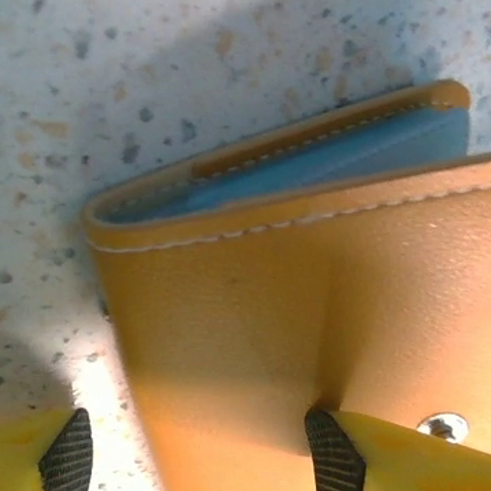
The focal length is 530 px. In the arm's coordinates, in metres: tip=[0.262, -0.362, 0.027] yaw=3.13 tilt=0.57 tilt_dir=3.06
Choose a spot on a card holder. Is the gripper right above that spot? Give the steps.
Card holder: at (397, 290)
Going straight down, the gripper lands at: (202, 436)
Offset right in the picture ≈ 0.022 m
Offset up in the picture ≈ 0.031 m
Picture right, in the arm's axes = (cos(yaw), sin(yaw)) = (cos(3.13), sin(3.13)) = (-1.000, 0.012)
Picture up, in the arm's axes = (-sin(yaw), cos(yaw)) = (-0.012, -1.000)
Move = offset right × picture right + offset up × picture up = 0.022 × (-1.000, 0.012) + 0.031 × (-0.012, -1.000) = (-0.022, -0.031) m
New position = tip + move = (0.262, -0.362) + (-0.022, -0.031) = (0.240, -0.393) m
Distance to move = √((-0.022)² + (-0.031)²) = 0.038 m
Lined up (within 0.02 m)? 0.038 ≥ 0.02, so no
